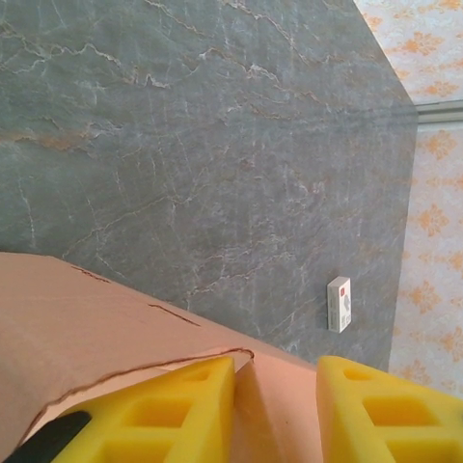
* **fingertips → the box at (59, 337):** 5 centimetres
